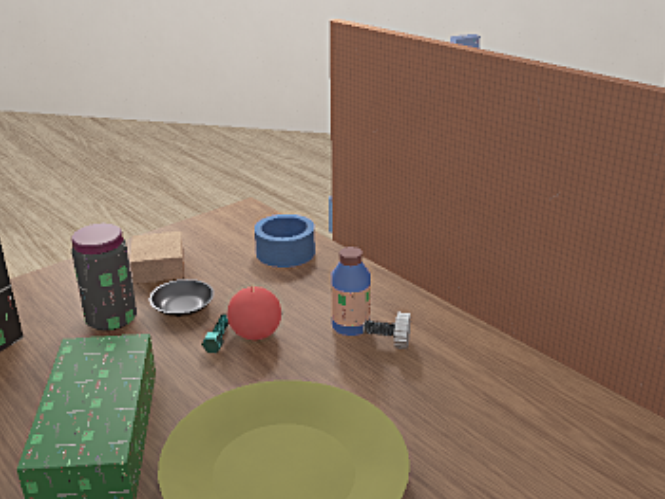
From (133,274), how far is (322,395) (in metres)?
0.42

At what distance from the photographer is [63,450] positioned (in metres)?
0.79

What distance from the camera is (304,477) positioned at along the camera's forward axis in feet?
2.76

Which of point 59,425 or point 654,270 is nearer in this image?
point 59,425

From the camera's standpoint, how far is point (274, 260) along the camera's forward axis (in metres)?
1.25

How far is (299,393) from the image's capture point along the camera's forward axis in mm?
943

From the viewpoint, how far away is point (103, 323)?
1.08 m

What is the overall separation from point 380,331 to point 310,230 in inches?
10.77

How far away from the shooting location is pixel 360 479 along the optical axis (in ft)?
2.75

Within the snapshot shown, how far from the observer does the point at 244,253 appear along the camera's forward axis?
130.0 centimetres

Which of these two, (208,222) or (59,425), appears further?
(208,222)

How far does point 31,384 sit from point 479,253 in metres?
0.77

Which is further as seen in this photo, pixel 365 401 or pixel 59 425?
pixel 365 401

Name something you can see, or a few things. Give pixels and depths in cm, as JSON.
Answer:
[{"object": "jar", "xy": [103, 276], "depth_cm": 105.0}, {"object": "bottle", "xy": [350, 293], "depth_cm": 105.2}]

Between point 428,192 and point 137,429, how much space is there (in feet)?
2.48

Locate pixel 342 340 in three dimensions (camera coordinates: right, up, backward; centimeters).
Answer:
(1.4, -12.4, -107.4)

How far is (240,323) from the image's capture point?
1.04m

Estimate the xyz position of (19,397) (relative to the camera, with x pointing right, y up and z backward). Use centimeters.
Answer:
(-39.7, -18.9, -96.5)
